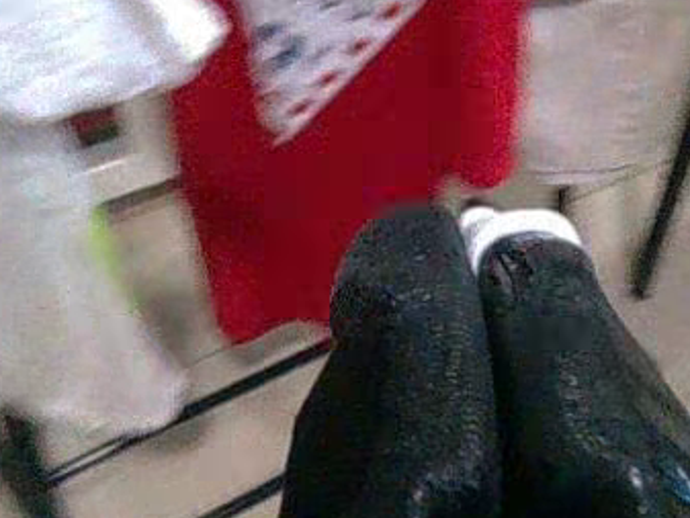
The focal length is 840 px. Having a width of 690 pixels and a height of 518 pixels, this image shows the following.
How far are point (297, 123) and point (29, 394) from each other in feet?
1.047

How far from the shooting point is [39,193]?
0.529 meters

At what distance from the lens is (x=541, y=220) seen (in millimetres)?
91

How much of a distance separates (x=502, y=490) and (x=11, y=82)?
419 millimetres

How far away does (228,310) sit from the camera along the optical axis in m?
0.877

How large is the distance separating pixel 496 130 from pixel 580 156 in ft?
0.716

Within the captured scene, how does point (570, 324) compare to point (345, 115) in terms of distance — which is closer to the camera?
point (570, 324)

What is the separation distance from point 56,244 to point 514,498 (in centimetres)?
53.4

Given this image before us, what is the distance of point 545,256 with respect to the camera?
3.08 inches

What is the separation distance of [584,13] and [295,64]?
0.255 metres

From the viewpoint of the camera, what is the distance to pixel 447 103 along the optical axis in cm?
58.2

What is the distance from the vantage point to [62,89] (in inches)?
16.70

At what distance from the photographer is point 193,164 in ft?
2.526

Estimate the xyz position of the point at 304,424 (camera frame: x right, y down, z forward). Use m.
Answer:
(-0.003, 0.013, 0.068)

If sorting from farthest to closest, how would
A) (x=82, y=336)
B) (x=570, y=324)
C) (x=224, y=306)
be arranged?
(x=224, y=306), (x=82, y=336), (x=570, y=324)

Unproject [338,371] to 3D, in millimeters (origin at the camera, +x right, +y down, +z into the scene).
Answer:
(0, 9, 69)

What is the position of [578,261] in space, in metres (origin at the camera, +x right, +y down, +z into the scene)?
(0.022, 0.000, 0.079)

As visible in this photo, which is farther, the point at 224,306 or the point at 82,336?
the point at 224,306

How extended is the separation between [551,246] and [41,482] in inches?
36.53

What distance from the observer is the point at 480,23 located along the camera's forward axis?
20.66 inches

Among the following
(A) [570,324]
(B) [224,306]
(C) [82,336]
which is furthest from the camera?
(B) [224,306]

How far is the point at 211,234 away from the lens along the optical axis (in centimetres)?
82.8
